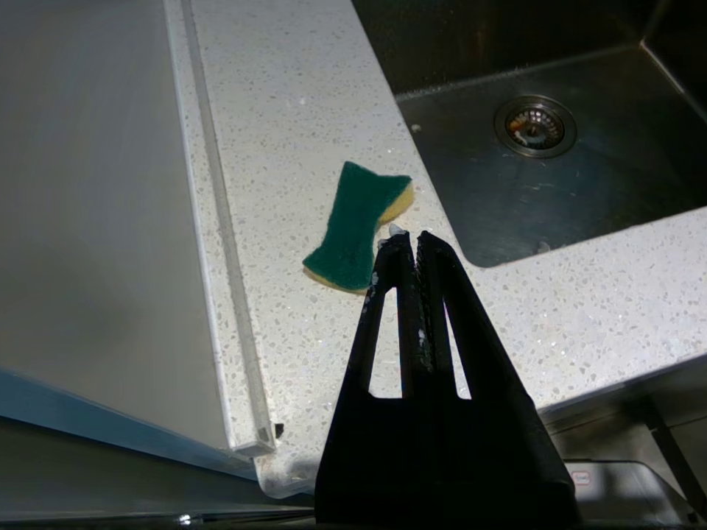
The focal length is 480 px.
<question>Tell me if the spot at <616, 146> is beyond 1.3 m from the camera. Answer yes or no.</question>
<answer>no</answer>
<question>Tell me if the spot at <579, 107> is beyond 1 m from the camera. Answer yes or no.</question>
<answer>no</answer>
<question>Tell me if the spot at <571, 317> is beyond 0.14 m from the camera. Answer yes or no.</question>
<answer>yes</answer>
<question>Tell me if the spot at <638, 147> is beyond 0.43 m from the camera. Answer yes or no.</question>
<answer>yes</answer>
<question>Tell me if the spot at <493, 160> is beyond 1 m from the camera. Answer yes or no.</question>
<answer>no</answer>
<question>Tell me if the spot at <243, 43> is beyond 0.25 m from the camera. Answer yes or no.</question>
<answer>yes</answer>
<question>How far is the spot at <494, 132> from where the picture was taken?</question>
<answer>0.676 m</answer>
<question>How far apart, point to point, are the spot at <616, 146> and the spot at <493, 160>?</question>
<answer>0.167 m</answer>
